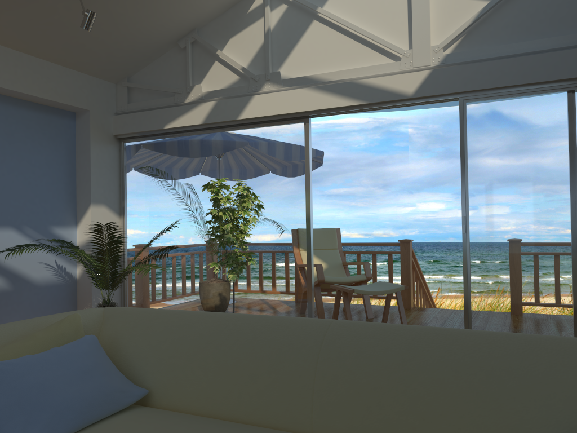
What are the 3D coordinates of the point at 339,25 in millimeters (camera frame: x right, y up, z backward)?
(439, 1642, -4301)

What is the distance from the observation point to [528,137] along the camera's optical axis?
143 inches

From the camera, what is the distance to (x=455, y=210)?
10.1m

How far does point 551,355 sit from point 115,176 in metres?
4.70

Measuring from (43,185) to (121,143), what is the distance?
957 mm

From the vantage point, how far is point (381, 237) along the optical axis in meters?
10.6

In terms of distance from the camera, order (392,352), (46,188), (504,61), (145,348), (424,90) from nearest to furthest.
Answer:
1. (392,352)
2. (145,348)
3. (504,61)
4. (424,90)
5. (46,188)

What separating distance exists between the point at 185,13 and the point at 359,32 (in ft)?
5.41

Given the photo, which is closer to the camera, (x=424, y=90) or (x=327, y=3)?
(x=424, y=90)

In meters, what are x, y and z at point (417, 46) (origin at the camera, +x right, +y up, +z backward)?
(1.02, 1.34, -3.96)

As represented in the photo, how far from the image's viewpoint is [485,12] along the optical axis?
3.75 meters

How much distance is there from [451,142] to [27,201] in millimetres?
8119

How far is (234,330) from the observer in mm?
1906

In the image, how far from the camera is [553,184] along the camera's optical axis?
11.7 feet

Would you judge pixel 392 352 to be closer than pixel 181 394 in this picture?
Yes

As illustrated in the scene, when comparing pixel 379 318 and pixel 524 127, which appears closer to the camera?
pixel 524 127

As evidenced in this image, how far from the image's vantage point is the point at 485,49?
3.75m

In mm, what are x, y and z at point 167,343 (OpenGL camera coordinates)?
(-478, -498, -1968)

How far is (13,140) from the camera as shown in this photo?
4453mm

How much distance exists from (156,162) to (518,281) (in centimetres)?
355

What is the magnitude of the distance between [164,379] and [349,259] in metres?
8.94

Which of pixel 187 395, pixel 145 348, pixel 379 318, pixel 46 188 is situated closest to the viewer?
pixel 187 395

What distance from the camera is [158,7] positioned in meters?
4.40
